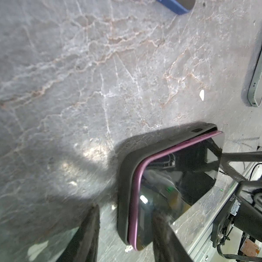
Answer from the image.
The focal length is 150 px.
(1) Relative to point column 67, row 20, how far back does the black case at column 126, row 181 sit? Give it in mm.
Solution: Roughly 34 millimetres farther from the camera.
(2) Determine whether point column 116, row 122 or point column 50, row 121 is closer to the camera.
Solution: point column 50, row 121
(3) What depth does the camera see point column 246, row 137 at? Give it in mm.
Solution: Somewhere near 351 millimetres.
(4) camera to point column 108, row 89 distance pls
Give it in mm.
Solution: Maybe 83 millimetres.
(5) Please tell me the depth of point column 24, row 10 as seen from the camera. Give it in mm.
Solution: Around 52 millimetres.
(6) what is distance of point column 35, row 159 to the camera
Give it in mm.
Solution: 65 millimetres from the camera.
